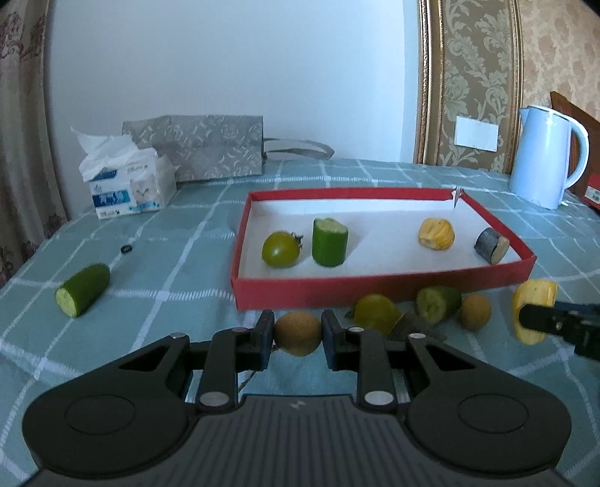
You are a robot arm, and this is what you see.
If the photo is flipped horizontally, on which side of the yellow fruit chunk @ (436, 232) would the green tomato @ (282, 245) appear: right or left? right
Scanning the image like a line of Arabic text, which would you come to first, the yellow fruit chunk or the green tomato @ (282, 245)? the yellow fruit chunk
